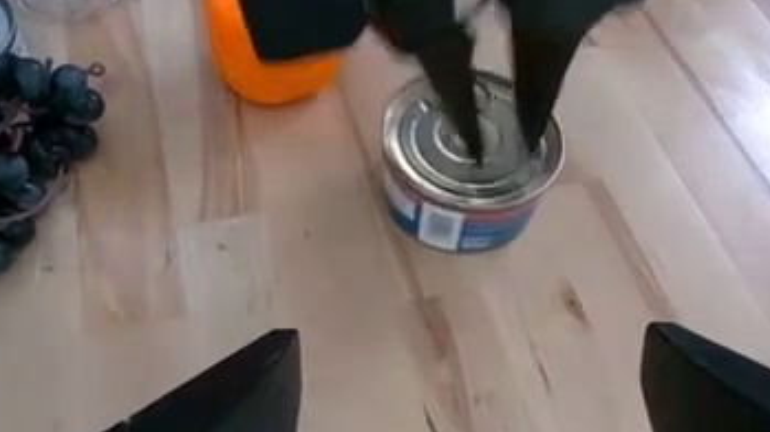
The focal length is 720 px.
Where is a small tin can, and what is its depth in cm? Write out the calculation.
Pixel: (460, 201)
Edges: (385, 162), (561, 162)
Size in pixels = 561 − 385 = 176 px
Real size ≈ 7.9 cm
Depth = focal length × real size / size in pixels = 720 × 7.9 / 176 = 32.3 cm
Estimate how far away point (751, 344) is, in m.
0.338
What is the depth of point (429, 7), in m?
0.250
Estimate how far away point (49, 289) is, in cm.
31.3
